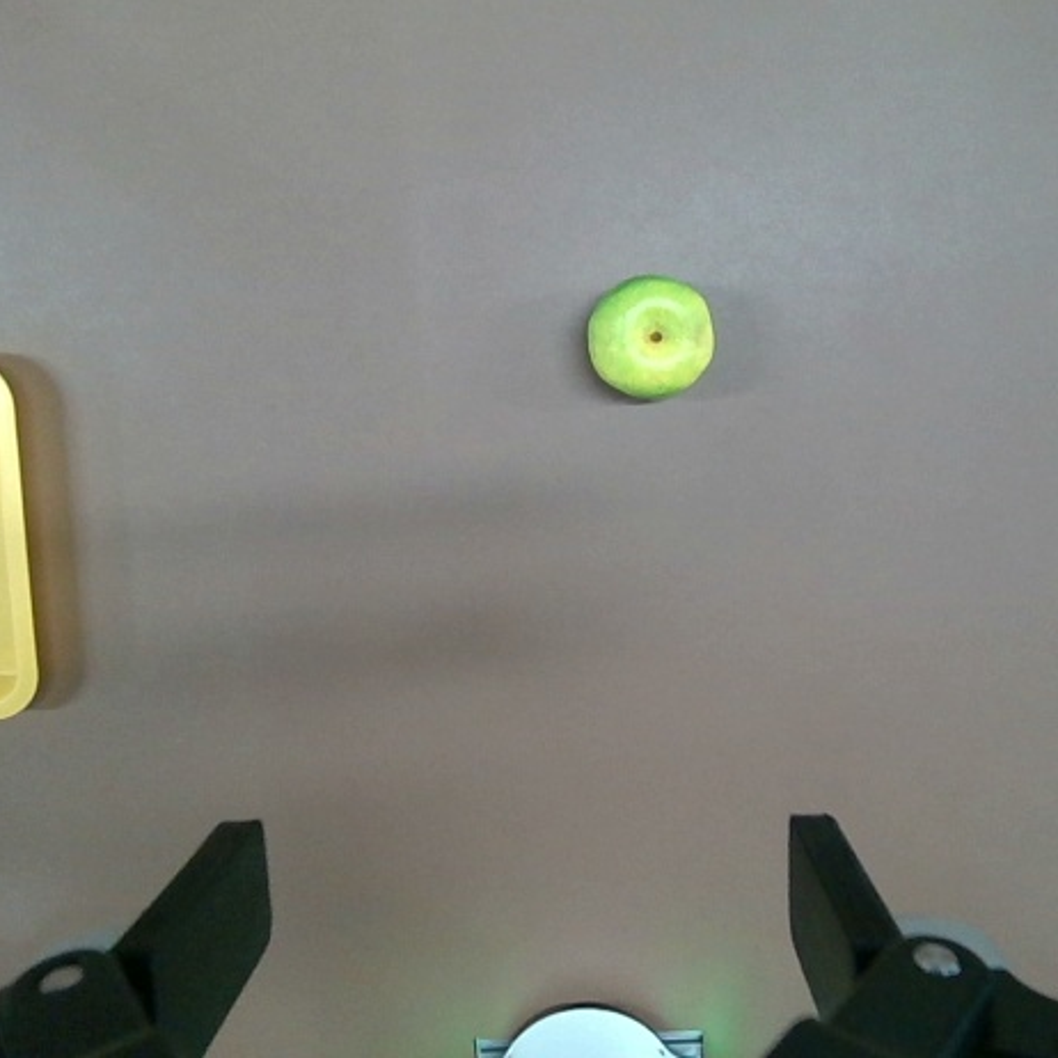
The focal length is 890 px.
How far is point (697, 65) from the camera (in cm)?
58.1
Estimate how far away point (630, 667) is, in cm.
66.0
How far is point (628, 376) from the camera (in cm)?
56.2
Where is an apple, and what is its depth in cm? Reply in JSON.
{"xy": [651, 330], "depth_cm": 55.2}
